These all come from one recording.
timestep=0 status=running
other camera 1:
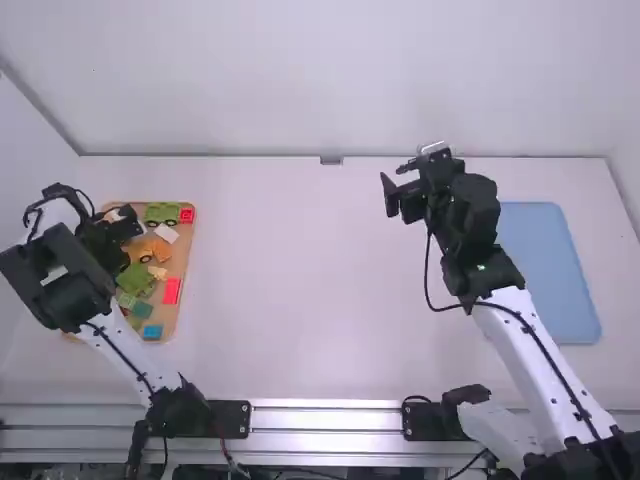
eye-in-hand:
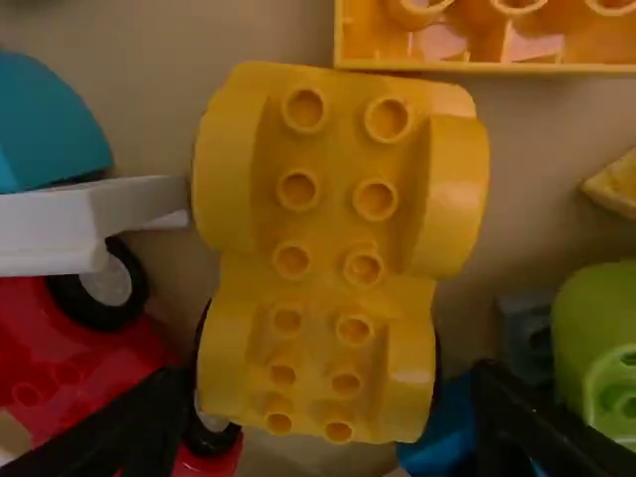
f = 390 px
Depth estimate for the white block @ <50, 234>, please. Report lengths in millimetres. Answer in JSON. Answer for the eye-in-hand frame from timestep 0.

{"estimate_mm": 75}

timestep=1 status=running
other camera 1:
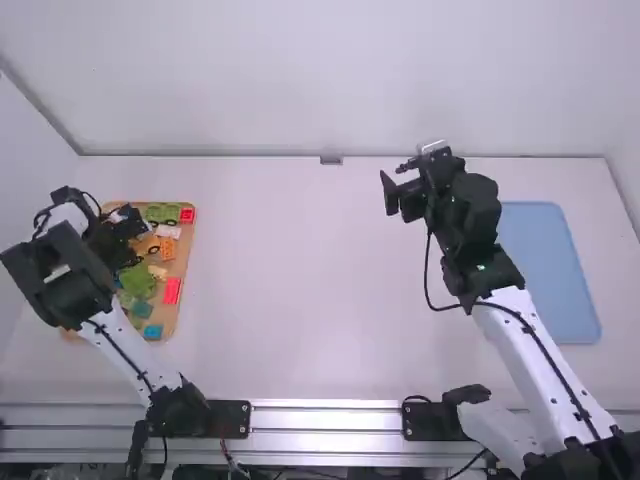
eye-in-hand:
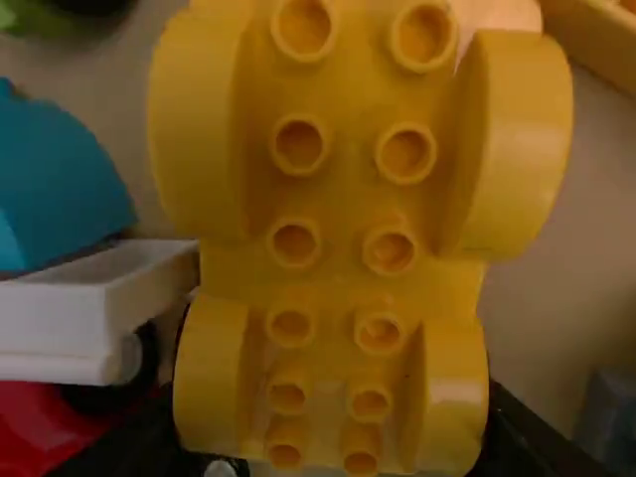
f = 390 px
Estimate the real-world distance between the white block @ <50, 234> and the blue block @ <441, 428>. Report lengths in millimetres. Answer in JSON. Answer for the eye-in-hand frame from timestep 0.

{"estimate_mm": 110}

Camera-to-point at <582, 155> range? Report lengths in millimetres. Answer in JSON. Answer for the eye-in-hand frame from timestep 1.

{"estimate_mm": 82}

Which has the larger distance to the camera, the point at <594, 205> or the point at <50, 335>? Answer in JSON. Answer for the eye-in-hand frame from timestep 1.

{"estimate": "point at <594, 205>"}

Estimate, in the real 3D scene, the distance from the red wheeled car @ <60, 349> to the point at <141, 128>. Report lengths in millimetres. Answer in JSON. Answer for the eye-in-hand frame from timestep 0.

{"estimate_mm": 63}

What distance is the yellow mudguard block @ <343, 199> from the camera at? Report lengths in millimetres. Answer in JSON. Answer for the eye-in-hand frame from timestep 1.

{"estimate_mm": 63}

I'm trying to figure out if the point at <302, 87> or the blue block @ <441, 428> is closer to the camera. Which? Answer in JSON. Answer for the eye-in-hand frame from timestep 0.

{"estimate": "point at <302, 87>"}

